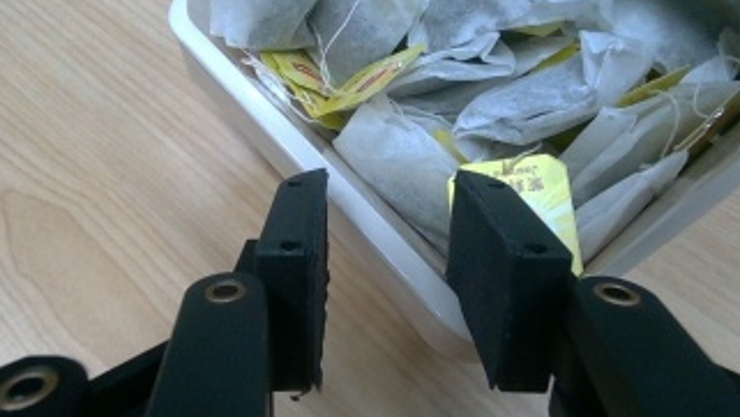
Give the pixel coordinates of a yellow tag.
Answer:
(535, 196)

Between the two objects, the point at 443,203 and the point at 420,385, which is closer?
the point at 443,203

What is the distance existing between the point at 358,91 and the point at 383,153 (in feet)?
0.092

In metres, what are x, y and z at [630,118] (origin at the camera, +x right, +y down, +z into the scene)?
(0.068, -0.024, 0.135)

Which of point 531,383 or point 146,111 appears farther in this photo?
point 146,111

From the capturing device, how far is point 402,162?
0.412 feet

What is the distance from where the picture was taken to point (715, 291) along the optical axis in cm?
18.0

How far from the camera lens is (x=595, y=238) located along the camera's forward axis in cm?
12.5

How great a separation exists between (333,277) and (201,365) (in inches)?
4.28

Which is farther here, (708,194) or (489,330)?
(708,194)

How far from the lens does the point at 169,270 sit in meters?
0.159

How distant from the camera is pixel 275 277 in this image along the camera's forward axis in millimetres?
74

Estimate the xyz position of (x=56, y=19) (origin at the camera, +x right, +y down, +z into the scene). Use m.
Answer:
(-0.142, -0.086, 0.214)

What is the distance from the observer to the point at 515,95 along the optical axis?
0.471ft

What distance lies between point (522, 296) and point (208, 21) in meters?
0.123

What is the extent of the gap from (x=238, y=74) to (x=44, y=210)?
3.31 inches

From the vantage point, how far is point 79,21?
0.704 feet

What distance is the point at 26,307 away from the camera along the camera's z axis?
14.6 cm
